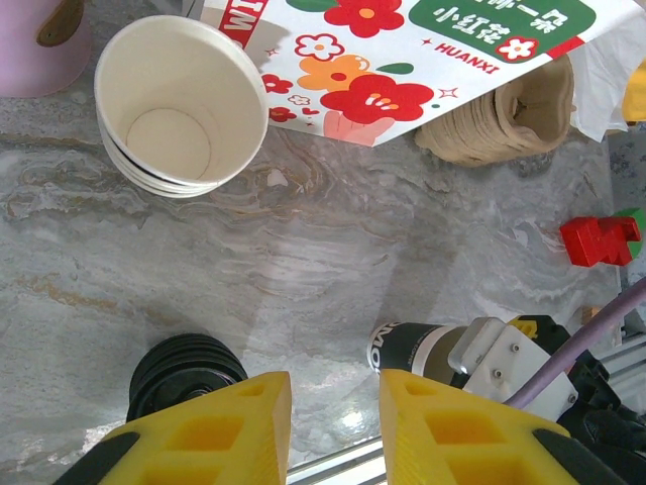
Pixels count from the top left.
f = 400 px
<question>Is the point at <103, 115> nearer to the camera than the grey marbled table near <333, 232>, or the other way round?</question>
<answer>the point at <103, 115></answer>
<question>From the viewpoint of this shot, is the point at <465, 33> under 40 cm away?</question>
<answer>yes</answer>
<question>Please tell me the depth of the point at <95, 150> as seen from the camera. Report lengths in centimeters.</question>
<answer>32.7 cm</answer>
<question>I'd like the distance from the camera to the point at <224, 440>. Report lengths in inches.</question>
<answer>2.8 in</answer>
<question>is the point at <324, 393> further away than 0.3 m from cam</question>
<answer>yes</answer>
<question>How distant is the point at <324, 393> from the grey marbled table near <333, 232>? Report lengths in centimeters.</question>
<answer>16.9 cm</answer>
